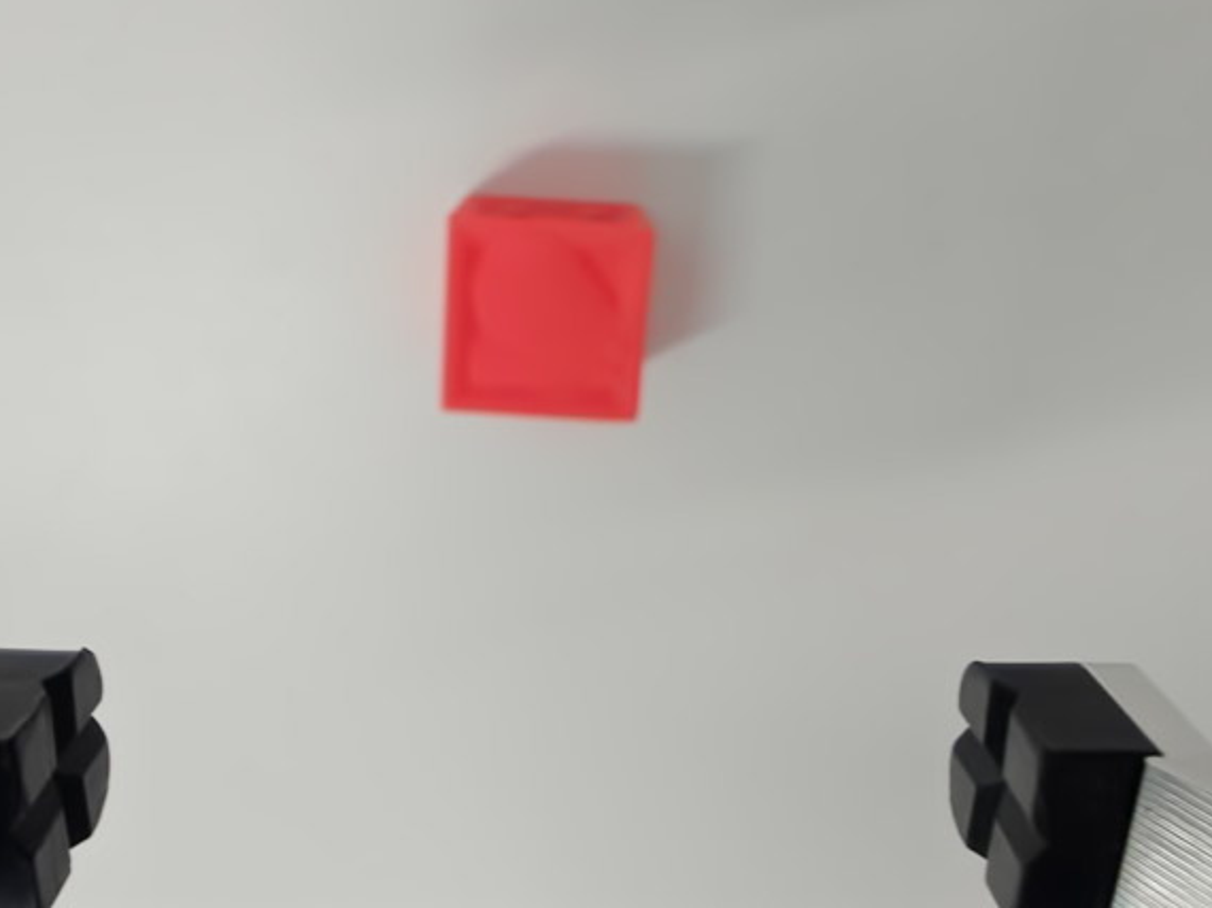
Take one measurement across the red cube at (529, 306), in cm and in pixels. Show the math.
Actual size: about 5.3 cm
Edge pixels: (448, 301), (648, 314)
Apparent size = sqrt((648 - 448)^2 + (314 - 301)^2) = 200 px
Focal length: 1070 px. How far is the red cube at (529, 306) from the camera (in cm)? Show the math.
Distance from the camera = focal length * actual size / apparent size = 1070 * 5.3 / 200 = 28.4 cm
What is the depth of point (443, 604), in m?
0.367
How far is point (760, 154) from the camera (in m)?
0.325
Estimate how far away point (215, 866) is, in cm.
39.8
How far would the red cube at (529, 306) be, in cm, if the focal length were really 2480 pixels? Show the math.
Distance from the camera = focal length * actual size / apparent size = 2480 * 5.3 / 200 = 65.7 cm
